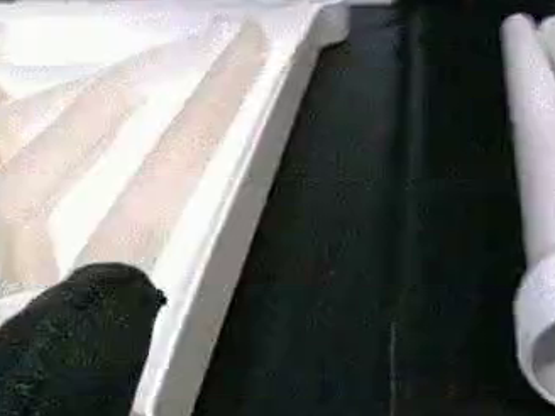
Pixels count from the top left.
1. Measured from the camera, is pixel (41, 131) farther than pixel (41, 357)?
Yes
2. Compute the depth of pixel (136, 293) in camera coordinates.
About 9.5 cm
3. Which one's nearer, pixel (68, 386) or pixel (210, 147)?
Pixel (68, 386)
4. distance from pixel (53, 208) to pixel (532, 261)?
About 25.5 cm
